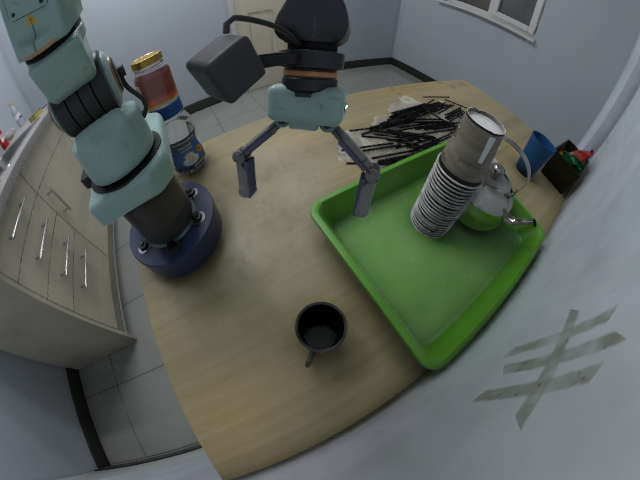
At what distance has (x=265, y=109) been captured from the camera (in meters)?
1.894

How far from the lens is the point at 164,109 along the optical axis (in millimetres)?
330

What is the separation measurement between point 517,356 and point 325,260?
286 mm

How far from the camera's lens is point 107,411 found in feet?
2.369

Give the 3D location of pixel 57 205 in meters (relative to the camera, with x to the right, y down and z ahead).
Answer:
(-1.189, -0.156, 0.652)

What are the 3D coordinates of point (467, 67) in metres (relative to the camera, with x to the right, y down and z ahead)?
(1.508, -1.763, 1.768)

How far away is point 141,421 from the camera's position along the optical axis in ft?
2.427

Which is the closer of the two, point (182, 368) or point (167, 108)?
point (182, 368)

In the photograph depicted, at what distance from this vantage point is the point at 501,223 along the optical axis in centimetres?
35.9

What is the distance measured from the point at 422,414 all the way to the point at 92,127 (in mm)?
427

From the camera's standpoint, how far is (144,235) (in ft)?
0.990

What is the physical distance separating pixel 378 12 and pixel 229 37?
123.61 inches

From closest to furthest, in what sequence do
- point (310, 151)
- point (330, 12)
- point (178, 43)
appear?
point (330, 12) < point (310, 151) < point (178, 43)

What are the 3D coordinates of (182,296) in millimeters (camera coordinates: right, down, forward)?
(-215, 88, 338)

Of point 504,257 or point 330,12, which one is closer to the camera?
point 330,12

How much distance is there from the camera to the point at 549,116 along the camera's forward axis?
1291 mm

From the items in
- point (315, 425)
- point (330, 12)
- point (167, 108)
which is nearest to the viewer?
point (330, 12)

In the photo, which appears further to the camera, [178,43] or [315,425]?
[178,43]

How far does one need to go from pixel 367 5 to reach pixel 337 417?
3171mm

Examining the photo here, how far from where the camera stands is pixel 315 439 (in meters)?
0.244

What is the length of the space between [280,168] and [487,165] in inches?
14.41

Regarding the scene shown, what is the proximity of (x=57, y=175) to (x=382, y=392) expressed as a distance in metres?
1.511

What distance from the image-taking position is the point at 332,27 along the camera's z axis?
0.110 meters
